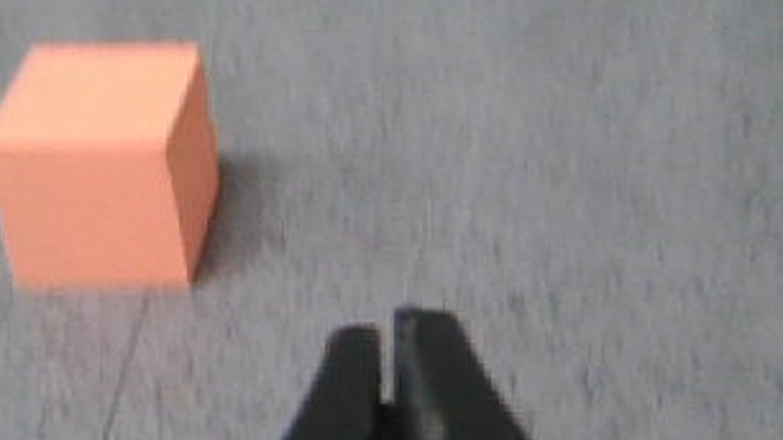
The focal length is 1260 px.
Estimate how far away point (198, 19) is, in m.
0.592
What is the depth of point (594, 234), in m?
0.448
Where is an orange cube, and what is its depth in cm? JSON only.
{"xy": [101, 136], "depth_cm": 40.4}
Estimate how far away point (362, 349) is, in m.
0.106
